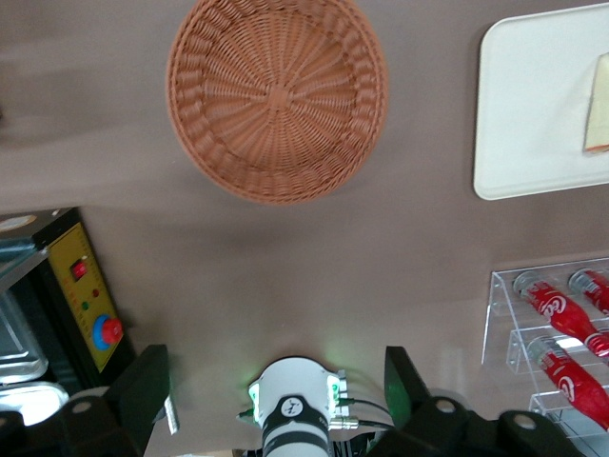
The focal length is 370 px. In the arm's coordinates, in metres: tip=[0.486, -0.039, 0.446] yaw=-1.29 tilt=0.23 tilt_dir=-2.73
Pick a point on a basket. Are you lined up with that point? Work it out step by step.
Basket: at (278, 81)
Where the gripper would land: (287, 157)
Offset right in the picture ≈ -0.010 m
Offset up in the picture ≈ 0.108 m
Picture right, in the arm's axes = (cos(yaw), sin(yaw)) = (cos(-1.29), sin(-1.29)) = (0.277, -0.961)
Picture up, in the arm's axes = (-sin(yaw), cos(yaw)) = (0.961, 0.277)
Move = offset right · picture right + offset up · picture up = -0.010 · (0.277, -0.961) + 0.108 · (0.961, 0.277) = (0.101, 0.040) m
Target = tip + move = (0.486, -0.039) + (0.101, 0.040) = (0.587, 0.001) m
Distance to move = √(0.101² + 0.040²) = 0.109 m
Lined up (within 0.02 m)? 0.109 ≥ 0.02, so no
